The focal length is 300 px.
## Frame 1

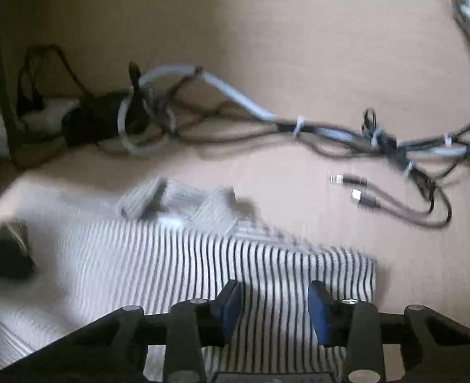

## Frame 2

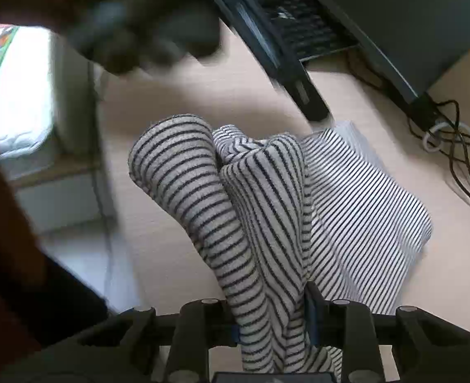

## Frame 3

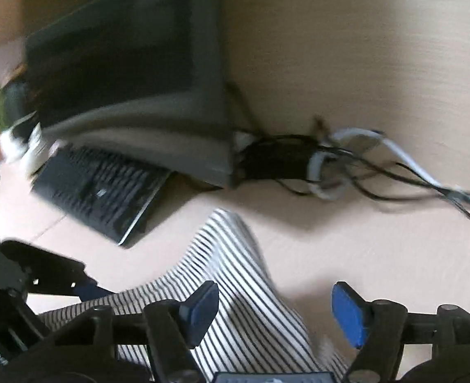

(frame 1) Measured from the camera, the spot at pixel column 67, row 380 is 5 cm away.
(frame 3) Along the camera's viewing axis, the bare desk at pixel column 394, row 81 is 33 cm out.
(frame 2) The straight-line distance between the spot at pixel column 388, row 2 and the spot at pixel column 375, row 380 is 43 cm.
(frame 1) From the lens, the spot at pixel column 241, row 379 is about 6 cm away.
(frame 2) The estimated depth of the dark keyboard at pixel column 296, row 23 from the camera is 44 cm.
